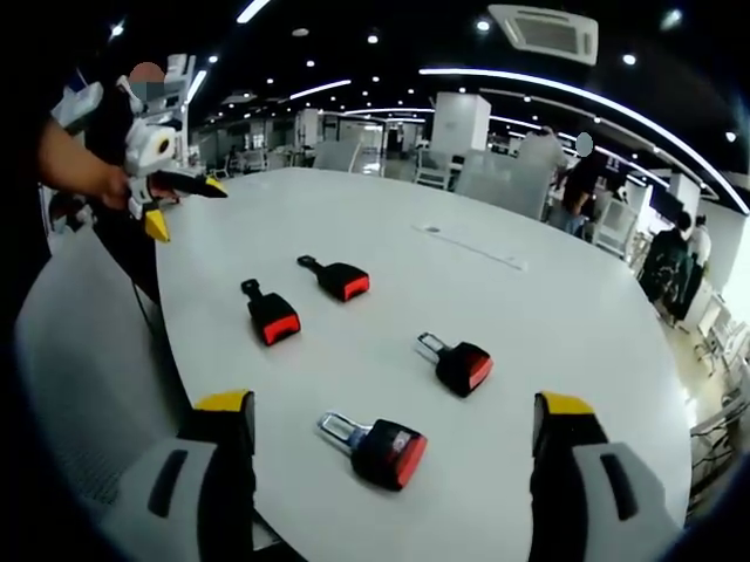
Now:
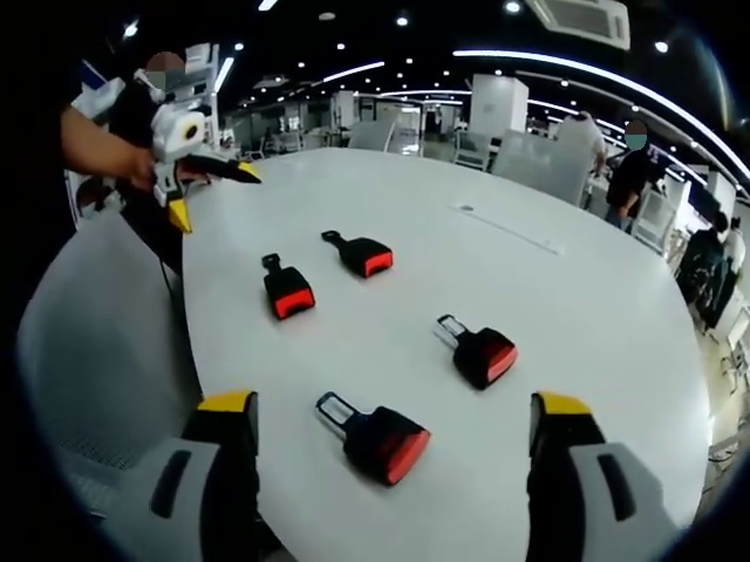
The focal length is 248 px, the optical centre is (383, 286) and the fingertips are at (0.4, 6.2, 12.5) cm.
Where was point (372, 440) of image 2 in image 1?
[377, 451]
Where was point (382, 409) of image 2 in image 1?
[381, 421]
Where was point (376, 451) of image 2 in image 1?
[383, 460]
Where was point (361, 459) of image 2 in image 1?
[369, 468]
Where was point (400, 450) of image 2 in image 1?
[403, 456]
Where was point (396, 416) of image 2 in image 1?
[395, 426]
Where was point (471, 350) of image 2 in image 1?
[451, 363]
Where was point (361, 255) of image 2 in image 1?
[340, 280]
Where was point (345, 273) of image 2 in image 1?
[323, 297]
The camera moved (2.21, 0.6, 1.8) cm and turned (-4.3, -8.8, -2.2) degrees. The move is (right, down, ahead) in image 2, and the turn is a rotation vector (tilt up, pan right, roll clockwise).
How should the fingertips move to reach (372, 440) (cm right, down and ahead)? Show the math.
Match in image 1: (377, 451)
Lens distortion: significant, but it mostly cancels in the depth
Without the rotation = (377, 451) rotated by (4.3, 8.8, 2.2) degrees = (409, 427)
Disparity in x = 409 − 372 = 37 px
Pixels from centre = 409 − 383 = 26 px
Depth = (focal length × move right − pixels from centre × move ahead) ÷ disparity = (248 × 2.21 − 26 × 1.8) ÷ 37 = (548.08 − 46.8) ÷ 37 = 501.28 ÷ 37 = 13.5 cm
Right of the camera ≈ -0.7 cm
Down from the camera ≈ 9.8 cm
From the fingertips = (right, down, depth) − fingertips = (-0.7, 9.8, 13.5) − (0.4, 6.2, 12.5) = (-1.1, 3.6, 1.0) cm
Would closing now pinch that exact spot? no
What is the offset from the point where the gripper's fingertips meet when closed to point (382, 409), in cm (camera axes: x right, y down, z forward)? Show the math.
Match in image 1: (381, 421)
Lens distortion: significant, but it mostly cancels in the depth
Without the rotation = (381, 421) rotated by (4.3, 8.8, 2.2) degrees = (414, 399)
Disparity in x = 414 − 382 = 32 px
Pixels from centre = 414 − 383 = 31 px
Depth = (focal length × move right − pixels from centre × move ahead) ÷ disparity = (248 × 2.21 − 31 × 1.8) ÷ 32 = (548.08 − 55.8) ÷ 32 = 492.28 ÷ 32 = 15.4 cm
Right of the camera ≈ -0.1 cm
Down from the camera ≈ 8.4 cm
From the fingertips = (right, down, depth) − fingertips = (-0.1, 8.4, 15.4) − (0.4, 6.2, 12.5) = (-0.5, 2.2, 2.9) cm
Would closing now pinch that exact spot? no
